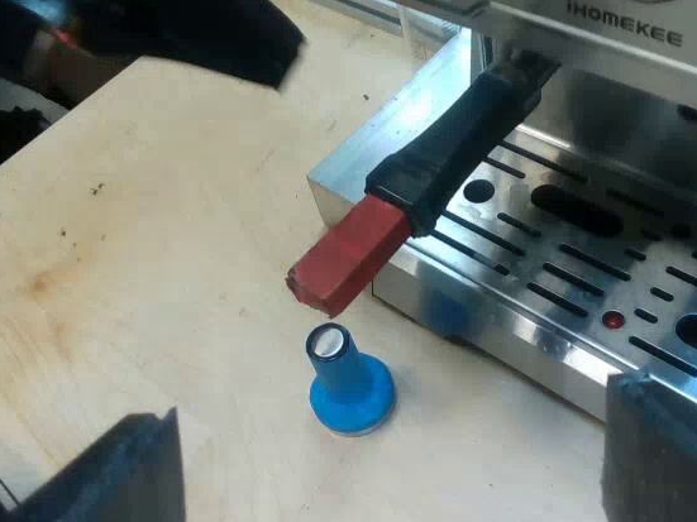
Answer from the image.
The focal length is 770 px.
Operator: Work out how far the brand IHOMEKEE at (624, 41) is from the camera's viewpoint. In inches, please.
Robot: 9.7
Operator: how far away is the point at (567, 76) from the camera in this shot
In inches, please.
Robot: 17.0
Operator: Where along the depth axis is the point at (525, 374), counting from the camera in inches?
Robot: 17.7
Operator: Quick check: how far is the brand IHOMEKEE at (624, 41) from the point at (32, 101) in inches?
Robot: 70.7
